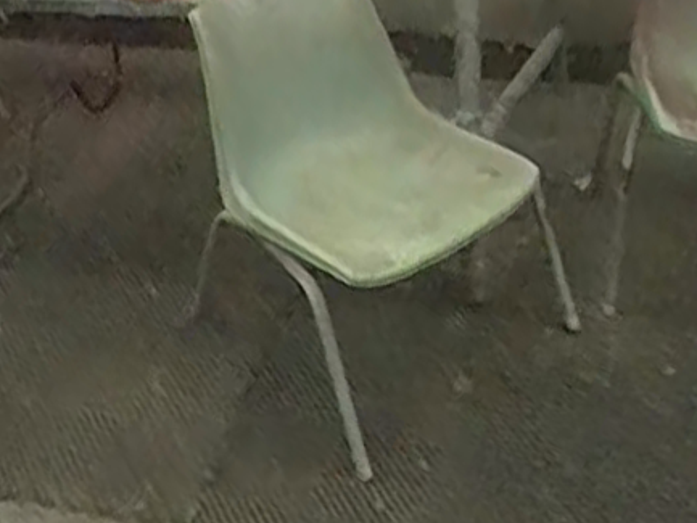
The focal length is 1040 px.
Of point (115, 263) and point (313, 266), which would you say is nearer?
point (313, 266)

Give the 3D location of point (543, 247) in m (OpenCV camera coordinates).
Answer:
(0.385, -0.029, 2.053)

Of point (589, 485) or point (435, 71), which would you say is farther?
point (435, 71)

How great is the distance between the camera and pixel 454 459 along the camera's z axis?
6.031 feet

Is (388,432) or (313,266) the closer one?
(313,266)

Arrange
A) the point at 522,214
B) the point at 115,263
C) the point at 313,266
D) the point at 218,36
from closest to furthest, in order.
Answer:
the point at 313,266 → the point at 218,36 → the point at 522,214 → the point at 115,263

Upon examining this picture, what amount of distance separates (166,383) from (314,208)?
0.470 metres

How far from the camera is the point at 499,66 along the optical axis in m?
2.643

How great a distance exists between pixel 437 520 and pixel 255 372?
42.6 cm

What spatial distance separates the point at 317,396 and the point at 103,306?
577 millimetres

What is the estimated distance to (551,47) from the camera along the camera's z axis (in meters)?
2.630

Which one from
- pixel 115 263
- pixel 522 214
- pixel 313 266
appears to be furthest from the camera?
pixel 115 263

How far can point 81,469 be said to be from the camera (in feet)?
6.014

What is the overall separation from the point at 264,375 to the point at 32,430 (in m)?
0.439

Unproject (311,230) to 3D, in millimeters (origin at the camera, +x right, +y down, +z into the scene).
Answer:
(-61, -50, 1716)

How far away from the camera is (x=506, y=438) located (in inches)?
73.17

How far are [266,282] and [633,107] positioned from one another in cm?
82.0

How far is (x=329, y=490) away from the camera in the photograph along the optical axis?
1.758 meters

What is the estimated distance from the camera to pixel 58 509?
5.827 ft

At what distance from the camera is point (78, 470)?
1837 mm

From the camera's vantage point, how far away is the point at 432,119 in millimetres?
1942

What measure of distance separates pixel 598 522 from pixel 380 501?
356mm

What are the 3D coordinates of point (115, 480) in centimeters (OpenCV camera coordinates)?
(-39.9, 37.4, 180.5)
